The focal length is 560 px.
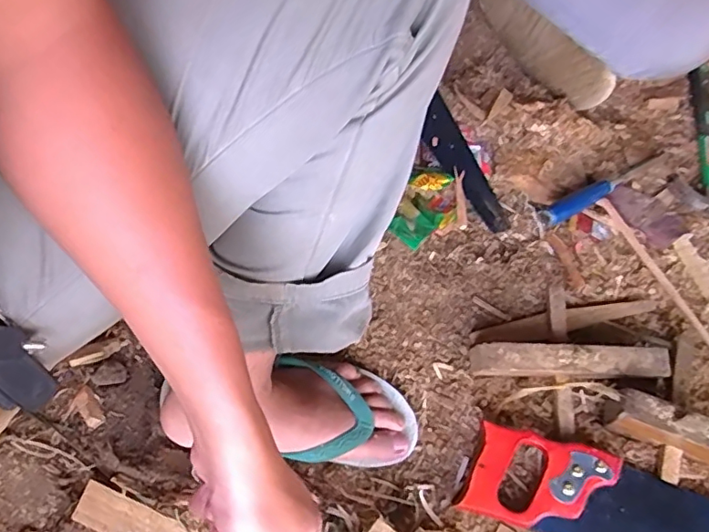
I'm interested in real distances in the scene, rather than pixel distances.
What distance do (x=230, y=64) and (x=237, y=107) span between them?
2.4 centimetres

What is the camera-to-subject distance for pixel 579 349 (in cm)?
57.7

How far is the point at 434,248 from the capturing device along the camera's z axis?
2.282ft

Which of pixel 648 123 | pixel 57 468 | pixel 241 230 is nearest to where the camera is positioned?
pixel 241 230

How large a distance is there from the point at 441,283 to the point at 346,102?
1.218ft

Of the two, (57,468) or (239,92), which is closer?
(239,92)

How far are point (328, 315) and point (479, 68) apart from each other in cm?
54.1

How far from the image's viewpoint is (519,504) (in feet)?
1.826

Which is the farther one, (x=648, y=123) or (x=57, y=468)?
(x=648, y=123)

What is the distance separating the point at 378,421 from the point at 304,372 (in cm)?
9.0

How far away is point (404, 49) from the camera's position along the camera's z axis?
317 millimetres

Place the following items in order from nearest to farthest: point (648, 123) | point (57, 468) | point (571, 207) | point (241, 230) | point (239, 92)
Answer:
point (239, 92)
point (241, 230)
point (57, 468)
point (571, 207)
point (648, 123)

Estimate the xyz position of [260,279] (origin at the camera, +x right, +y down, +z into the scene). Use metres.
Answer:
(-0.073, 0.010, 0.424)

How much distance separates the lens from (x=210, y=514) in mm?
328

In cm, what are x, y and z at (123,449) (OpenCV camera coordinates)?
(-23.3, 18.5, 54.5)

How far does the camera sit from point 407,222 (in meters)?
0.664

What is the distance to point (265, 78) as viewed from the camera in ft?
1.021

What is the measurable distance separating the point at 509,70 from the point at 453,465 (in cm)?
58.7

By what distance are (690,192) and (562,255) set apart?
19.0cm

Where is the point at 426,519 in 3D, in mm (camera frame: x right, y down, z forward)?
(69, 246, 545)

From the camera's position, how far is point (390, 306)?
0.654m

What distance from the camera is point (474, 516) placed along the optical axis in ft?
1.802

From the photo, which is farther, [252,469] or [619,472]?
[619,472]
